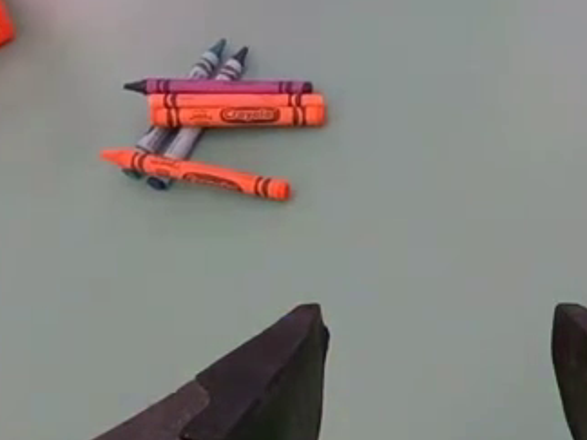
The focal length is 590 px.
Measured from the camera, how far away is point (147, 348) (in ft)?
0.833

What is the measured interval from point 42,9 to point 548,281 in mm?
351

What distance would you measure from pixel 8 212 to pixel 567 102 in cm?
27.8

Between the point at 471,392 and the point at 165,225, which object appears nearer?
the point at 471,392

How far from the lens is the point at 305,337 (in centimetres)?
9.0

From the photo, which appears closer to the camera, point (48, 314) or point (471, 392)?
point (471, 392)

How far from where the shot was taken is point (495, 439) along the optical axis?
190mm

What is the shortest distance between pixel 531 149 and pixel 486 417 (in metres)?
0.115

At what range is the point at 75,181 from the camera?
1.029 feet

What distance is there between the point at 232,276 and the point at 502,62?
6.28 inches

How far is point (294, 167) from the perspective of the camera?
277 mm

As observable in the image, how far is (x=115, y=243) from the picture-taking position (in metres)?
0.287

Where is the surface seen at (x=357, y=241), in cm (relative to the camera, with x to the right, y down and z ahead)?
(2.8, 0.9, 24.8)

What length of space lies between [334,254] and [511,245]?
0.241 ft

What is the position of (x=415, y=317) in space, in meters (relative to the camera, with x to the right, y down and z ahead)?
(0.048, 0.038, 0.223)

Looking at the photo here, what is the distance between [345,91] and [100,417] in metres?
0.181

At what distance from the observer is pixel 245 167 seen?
286mm

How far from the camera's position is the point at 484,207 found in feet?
0.771

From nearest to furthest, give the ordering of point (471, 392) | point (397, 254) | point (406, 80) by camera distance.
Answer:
point (471, 392), point (397, 254), point (406, 80)

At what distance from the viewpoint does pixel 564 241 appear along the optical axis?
21.7 centimetres

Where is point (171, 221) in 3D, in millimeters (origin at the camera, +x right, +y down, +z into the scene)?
(-55, 1, 283)

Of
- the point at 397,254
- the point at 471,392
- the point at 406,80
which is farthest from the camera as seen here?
the point at 406,80
